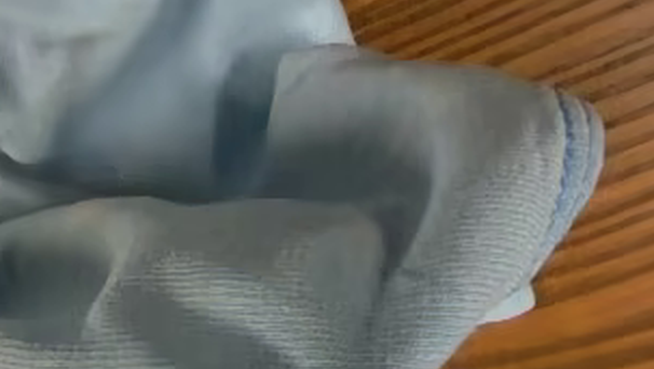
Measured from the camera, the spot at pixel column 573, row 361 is 215 mm away.
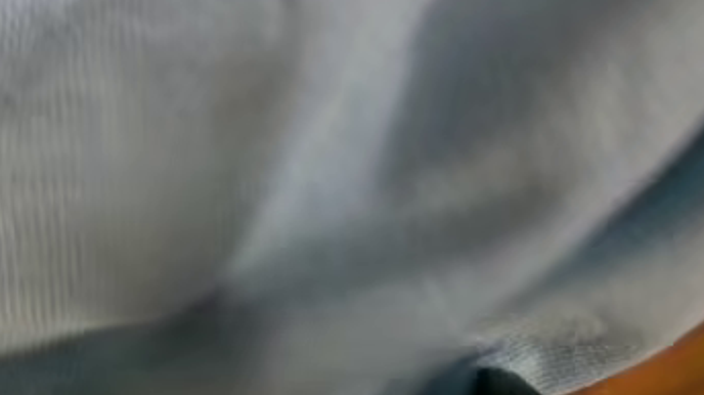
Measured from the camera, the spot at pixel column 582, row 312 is 101 mm away.
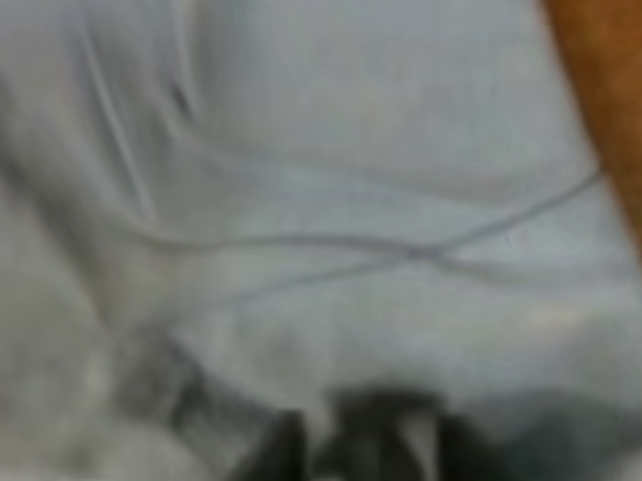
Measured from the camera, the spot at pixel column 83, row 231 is 119 mm away.
